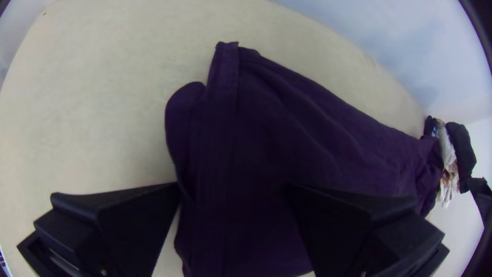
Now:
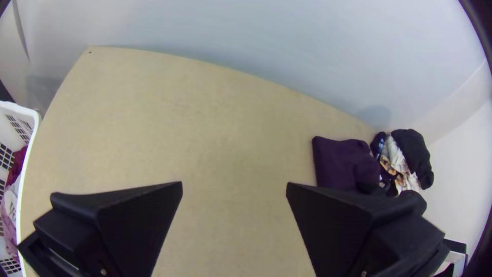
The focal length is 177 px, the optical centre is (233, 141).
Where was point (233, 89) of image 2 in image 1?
[302, 42]
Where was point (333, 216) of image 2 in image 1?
on the gripper
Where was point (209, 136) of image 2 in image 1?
hidden
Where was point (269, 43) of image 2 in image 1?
out of view
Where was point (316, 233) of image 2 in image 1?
on the gripper
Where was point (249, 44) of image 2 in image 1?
out of view
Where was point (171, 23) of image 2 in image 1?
out of view
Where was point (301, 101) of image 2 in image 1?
[378, 72]
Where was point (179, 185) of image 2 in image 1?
on the gripper
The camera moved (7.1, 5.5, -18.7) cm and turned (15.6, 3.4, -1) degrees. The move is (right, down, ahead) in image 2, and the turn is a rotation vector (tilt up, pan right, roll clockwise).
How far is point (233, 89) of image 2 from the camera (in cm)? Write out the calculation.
Same point in image 1: (302, 42)
Lens distortion: too large to triangulate
Estimated depth ≈ 38.9 cm
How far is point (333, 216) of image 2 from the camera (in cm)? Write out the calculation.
Same point in image 1: it moves with the camera, so can't triangulate
Estimated depth ≈ 6.1 cm
